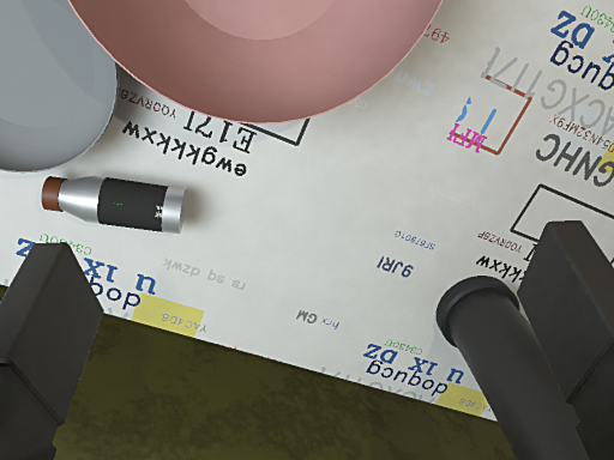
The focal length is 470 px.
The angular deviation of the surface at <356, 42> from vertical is 31°.
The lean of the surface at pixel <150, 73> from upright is 8°.
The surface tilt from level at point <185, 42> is 52°.
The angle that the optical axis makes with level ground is 65°.
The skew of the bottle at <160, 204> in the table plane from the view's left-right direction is 11°.
